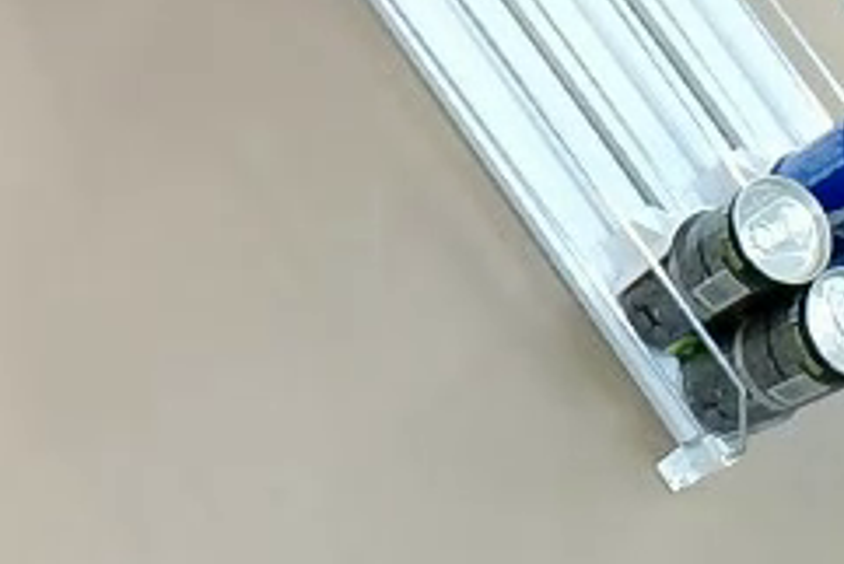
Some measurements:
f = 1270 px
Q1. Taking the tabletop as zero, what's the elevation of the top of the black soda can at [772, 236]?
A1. Its top is 0.128 metres up.

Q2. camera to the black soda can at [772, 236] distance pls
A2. I'd say 0.551 metres.

